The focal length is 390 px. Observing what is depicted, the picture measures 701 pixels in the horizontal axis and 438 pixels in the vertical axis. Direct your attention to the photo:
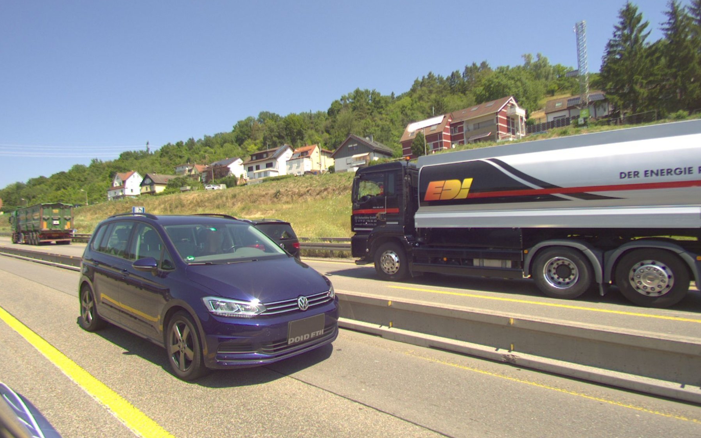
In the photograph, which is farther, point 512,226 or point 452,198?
point 452,198

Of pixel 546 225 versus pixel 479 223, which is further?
pixel 479 223

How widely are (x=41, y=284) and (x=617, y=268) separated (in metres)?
13.4

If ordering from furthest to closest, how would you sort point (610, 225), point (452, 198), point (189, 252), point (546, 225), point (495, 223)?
point (452, 198)
point (495, 223)
point (546, 225)
point (610, 225)
point (189, 252)

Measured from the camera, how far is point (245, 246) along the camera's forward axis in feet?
18.3

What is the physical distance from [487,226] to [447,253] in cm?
108

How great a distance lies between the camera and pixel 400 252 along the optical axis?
385 inches

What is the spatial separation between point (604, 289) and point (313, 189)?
5707cm

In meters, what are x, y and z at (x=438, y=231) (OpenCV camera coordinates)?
(2.19, 0.30, 9.81)

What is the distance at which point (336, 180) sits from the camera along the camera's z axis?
204ft

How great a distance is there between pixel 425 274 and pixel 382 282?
1.17 metres

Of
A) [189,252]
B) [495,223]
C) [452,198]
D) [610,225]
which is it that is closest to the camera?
[189,252]

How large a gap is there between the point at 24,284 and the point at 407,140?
2730 inches

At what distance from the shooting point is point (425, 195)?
372 inches

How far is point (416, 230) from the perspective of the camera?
31.3 ft

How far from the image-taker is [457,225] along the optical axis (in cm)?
876

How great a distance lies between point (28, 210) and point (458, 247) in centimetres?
4375

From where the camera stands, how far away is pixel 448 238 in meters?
9.02

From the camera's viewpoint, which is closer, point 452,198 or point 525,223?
point 525,223

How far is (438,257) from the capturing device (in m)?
9.44

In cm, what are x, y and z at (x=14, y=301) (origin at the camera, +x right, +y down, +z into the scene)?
(-678, 161, 766)

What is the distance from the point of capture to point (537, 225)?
7.72 m

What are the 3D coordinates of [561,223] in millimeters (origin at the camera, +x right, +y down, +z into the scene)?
(3964, 86, 7457)
